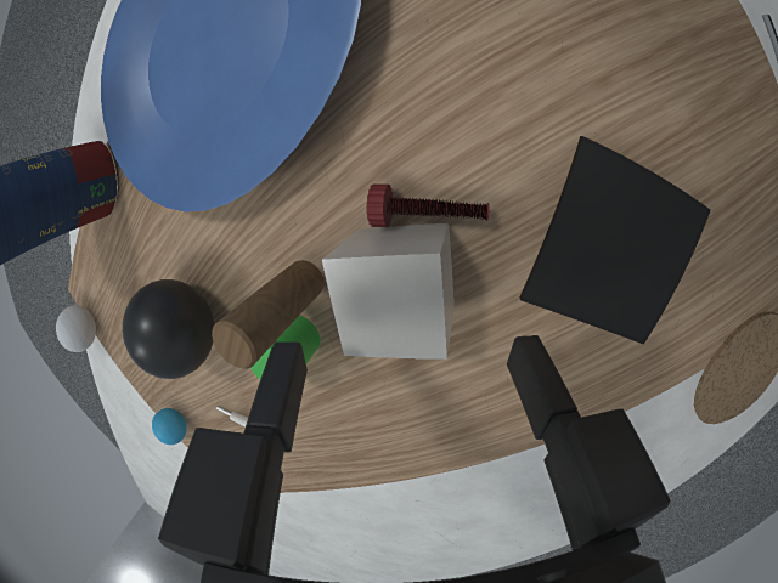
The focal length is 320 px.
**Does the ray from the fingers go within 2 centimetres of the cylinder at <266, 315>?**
No

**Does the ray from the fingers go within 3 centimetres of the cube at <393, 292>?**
Yes

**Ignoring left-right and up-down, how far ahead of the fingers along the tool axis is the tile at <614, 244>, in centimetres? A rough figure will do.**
3

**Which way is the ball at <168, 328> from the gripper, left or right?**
left

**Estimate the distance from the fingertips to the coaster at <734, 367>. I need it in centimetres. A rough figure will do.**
23

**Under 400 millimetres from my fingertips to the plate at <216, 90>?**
Yes

